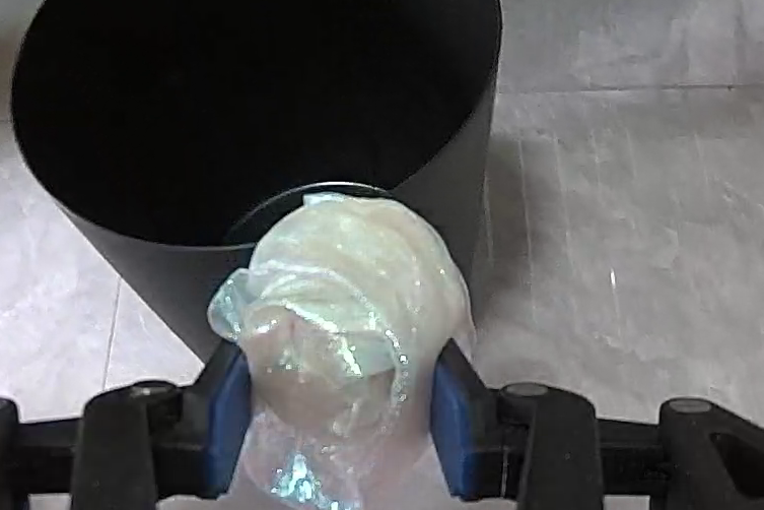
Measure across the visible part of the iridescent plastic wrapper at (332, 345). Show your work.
Actual size: about 6.0 cm
Opposite edges: (263, 489), (400, 204)
Size in pixels = sqrt((400 - 263)^2 + (489 - 204)^2) = 316 px
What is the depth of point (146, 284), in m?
0.31
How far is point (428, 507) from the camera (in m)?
0.46
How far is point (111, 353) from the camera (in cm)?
54.0
